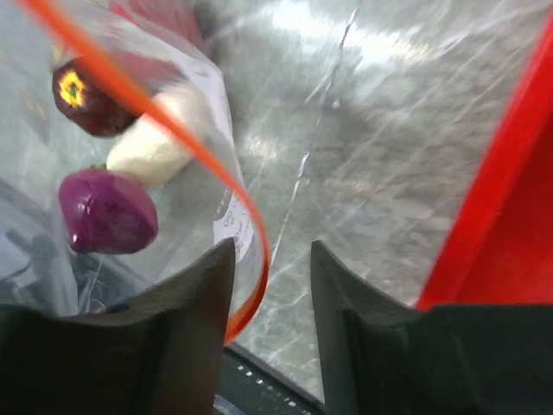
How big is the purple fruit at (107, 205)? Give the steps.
Actual span ≈ 6.6 cm
Edges: (99, 168), (119, 253)
Span in the image = sqrt((119 - 99)^2 + (253 - 168)^2) = 87 px
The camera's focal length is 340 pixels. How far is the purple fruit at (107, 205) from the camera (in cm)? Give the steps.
Depth = focal length * actual span / span in the image = 340 * 6.6 / 87 = 25.8 cm
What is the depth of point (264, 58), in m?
0.256
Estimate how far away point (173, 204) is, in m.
0.341
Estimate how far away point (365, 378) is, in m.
0.057
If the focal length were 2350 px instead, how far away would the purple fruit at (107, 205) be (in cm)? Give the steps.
Depth = focal length * actual span / span in the image = 2350 * 6.6 / 87 = 178.3 cm
